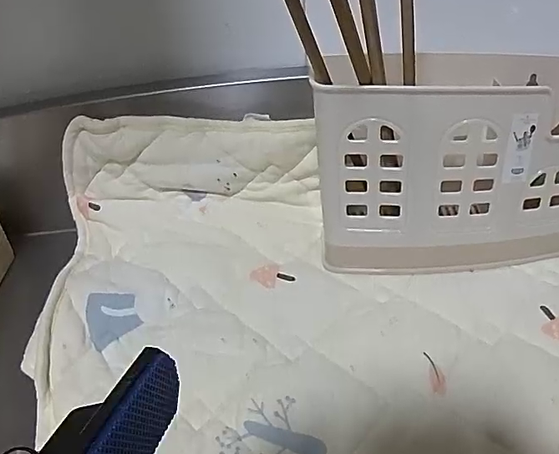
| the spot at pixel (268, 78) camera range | 0.402 metres |
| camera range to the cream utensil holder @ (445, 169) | 0.314 metres |
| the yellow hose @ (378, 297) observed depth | no yellow hose visible |
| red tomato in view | false |
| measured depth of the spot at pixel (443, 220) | 0.337 metres |
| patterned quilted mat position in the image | (347, 404) |
